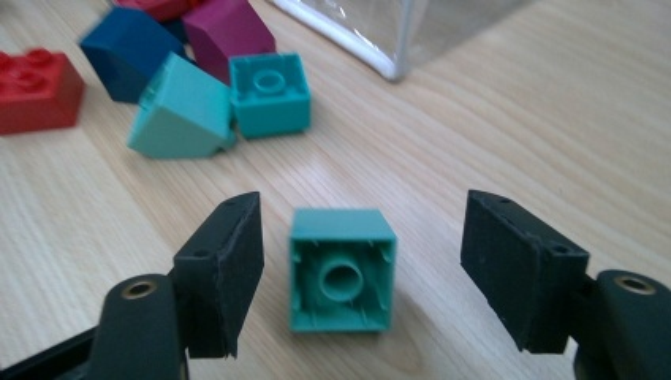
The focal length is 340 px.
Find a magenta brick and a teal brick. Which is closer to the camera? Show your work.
Magenta brick: pixel (230, 34), depth ≈ 16.1 cm
Teal brick: pixel (181, 130), depth ≈ 13.6 cm
Depths: 13.6 < 16.1
Closer to the camera: teal brick
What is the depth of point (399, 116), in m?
0.174
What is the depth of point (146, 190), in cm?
14.1
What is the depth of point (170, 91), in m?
0.132
